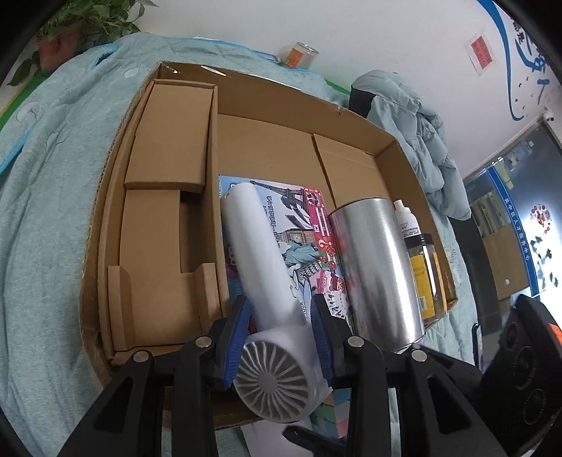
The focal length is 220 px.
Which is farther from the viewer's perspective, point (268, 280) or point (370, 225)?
point (370, 225)

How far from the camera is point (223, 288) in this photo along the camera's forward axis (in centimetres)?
13.9

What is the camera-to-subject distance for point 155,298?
139 millimetres

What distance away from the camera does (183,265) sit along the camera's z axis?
16.6cm

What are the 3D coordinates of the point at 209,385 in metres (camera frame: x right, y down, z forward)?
(-0.026, 0.052, 0.065)

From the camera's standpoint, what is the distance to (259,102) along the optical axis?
279 mm

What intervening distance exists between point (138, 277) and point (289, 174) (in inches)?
9.29

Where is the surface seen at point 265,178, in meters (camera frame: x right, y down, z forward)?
(-0.019, -0.087, 0.277)

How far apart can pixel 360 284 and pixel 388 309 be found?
40 millimetres

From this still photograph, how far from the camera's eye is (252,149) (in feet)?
0.939

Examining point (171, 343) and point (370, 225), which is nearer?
point (171, 343)

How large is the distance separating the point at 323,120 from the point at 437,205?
1.553 feet

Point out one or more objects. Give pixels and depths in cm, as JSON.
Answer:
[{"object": "colourful game box", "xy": [309, 225], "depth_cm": 22.9}, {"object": "cardboard box", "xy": [175, 218], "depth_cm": 16.5}, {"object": "jar", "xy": [426, 274], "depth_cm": 23.2}, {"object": "white hair dryer", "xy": [260, 246], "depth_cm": 14.4}, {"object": "steel cylinder", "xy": [376, 266], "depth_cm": 20.6}]

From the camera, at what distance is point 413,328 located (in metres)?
0.179

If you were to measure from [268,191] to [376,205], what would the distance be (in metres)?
0.118

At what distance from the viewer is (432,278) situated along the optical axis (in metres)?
0.231

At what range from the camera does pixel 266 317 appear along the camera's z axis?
124mm

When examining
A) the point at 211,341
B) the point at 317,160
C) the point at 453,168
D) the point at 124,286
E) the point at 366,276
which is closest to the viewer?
the point at 211,341
